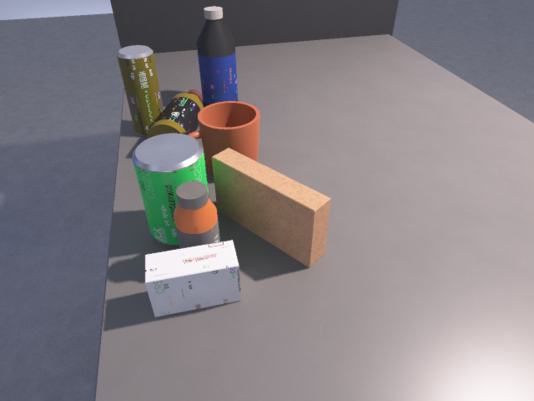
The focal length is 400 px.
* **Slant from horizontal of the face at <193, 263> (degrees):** 0
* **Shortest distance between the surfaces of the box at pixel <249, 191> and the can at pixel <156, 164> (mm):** 14
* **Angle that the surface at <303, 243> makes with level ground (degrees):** 90
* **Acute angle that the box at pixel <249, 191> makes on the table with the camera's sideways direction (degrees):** 42
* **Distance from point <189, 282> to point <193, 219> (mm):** 61
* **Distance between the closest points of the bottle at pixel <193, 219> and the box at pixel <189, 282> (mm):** 12
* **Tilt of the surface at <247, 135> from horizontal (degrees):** 87
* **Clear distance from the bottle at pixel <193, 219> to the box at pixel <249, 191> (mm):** 45
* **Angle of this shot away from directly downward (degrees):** 52
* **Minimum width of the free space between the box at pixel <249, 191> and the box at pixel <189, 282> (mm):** 60
